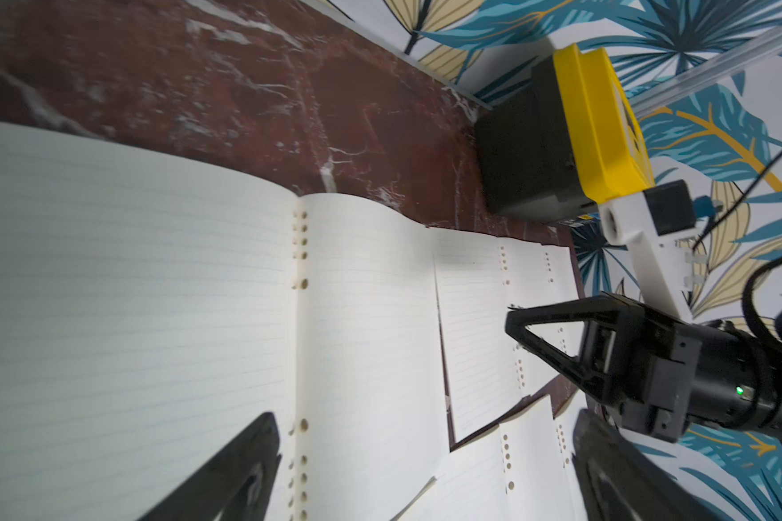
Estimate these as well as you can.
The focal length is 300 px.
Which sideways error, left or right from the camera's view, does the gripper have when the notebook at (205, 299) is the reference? right
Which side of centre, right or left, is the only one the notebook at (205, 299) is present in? left
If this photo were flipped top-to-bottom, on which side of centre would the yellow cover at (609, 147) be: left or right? right
